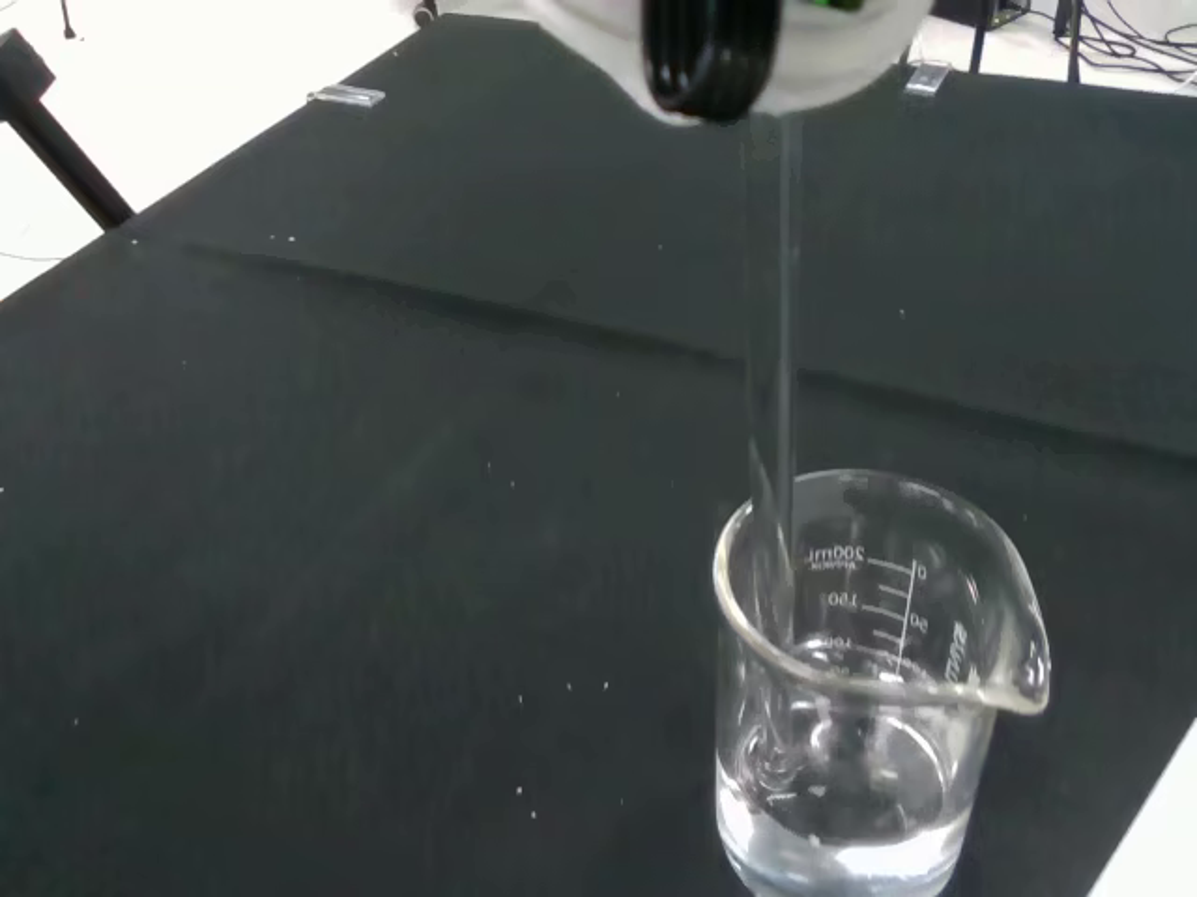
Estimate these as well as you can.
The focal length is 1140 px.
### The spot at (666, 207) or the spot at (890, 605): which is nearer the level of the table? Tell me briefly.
Of the spot at (666, 207) and the spot at (890, 605), the spot at (666, 207) is lower.

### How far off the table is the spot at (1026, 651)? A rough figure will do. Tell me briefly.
The spot at (1026, 651) is 9 centimeters above the table.

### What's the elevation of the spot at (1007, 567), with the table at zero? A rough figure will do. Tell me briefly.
The spot at (1007, 567) is 9 centimeters above the table.

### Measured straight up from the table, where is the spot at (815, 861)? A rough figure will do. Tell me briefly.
Relative to the table, the height of the spot at (815, 861) is 3 centimeters.

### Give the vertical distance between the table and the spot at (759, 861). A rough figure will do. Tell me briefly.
Relative to the table, the height of the spot at (759, 861) is 2 centimeters.

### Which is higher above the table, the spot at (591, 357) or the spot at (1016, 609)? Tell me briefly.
The one that's higher is the spot at (1016, 609).

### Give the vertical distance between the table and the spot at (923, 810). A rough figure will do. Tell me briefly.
Relative to the table, the height of the spot at (923, 810) is 4 centimeters.

